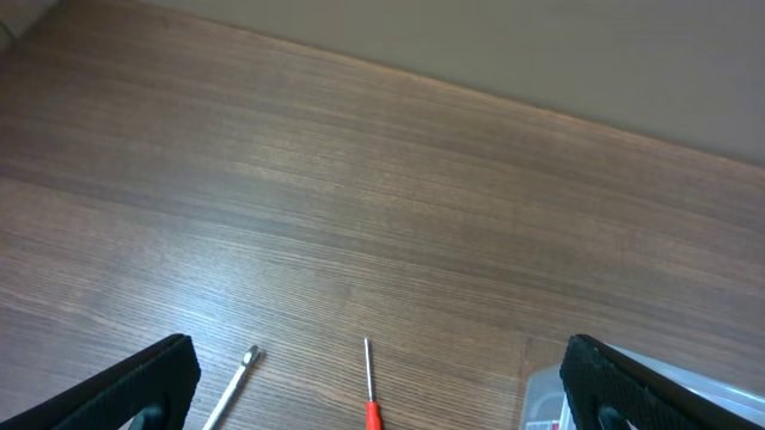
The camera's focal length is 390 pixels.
Question: Distance from the jaw tips to the bin at (544, 400) along the approach axis?
Answer: about 15.0 cm

Question: Estimate how much forward motion is left before the fingertips draw level with the silver shaft at (237, 385).
Answer: about 14.7 cm

Question: Which way is the silver shaft at (237, 385) from the fingertips, left or right, and how far?
Answer: left 11.7 cm

